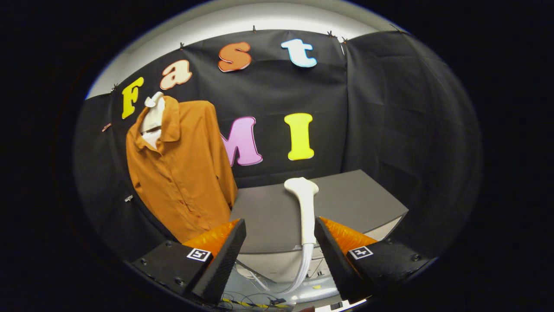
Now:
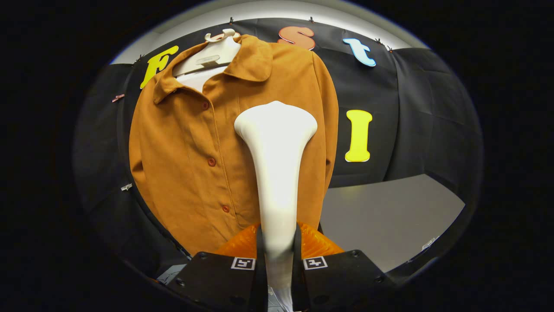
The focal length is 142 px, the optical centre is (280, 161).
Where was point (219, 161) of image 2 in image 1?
[172, 180]
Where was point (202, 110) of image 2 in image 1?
[159, 157]
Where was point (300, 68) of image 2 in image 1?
[194, 124]
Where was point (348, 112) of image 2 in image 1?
[286, 118]
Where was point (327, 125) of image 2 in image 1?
[212, 157]
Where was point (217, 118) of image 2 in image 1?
[166, 160]
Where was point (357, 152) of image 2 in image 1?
[300, 151]
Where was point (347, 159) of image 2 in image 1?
[290, 158]
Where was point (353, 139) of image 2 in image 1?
[293, 140]
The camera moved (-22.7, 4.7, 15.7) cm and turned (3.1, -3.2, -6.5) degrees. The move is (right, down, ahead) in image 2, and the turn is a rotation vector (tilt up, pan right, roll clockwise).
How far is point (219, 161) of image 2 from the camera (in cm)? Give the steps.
In image 1: (172, 180)
Lens distortion: too large to triangulate
Estimated depth: about 19.9 cm
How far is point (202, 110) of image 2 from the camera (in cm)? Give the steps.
In image 1: (159, 157)
Lens distortion: too large to triangulate
Estimated depth: about 17.2 cm
